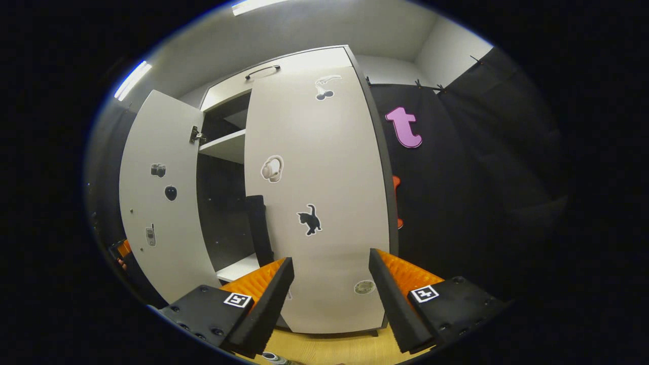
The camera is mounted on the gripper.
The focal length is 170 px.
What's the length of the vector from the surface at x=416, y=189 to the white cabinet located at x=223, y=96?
Looks like 93.3 centimetres.
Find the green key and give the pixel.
I don't see a green key.
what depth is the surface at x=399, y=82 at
Roughly 81.8 centimetres from the viewpoint.
